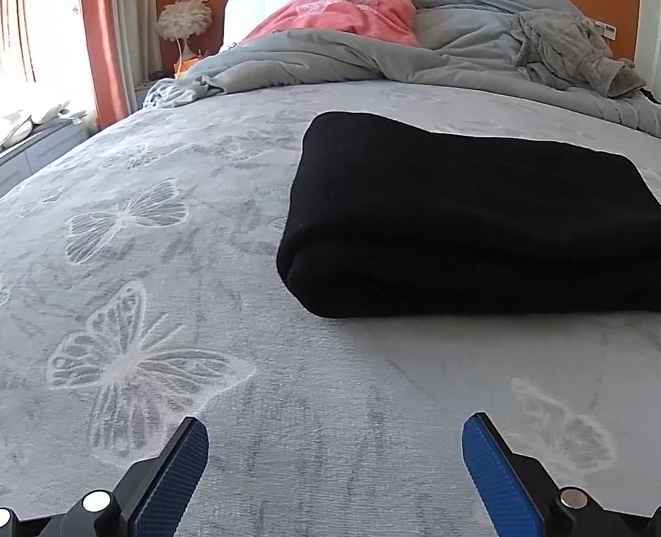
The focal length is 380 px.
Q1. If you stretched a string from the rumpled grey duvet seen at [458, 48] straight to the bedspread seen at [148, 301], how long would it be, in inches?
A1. about 51.4 in

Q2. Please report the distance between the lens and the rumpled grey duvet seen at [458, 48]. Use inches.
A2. about 44.1 in

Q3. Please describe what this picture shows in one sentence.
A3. A folded black fabric item lies on a bed with a pale grey patterned cover, with rumpled bedding behind it and two blue-padded gripper fingers in the foreground.

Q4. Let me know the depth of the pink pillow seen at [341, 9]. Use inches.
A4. about 40.2 in

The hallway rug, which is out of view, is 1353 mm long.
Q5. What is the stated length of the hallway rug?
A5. The hallway rug is stated to be 1353 mm long.

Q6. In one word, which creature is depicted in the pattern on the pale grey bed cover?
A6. Butterfly

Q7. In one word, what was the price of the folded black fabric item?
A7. Unknown

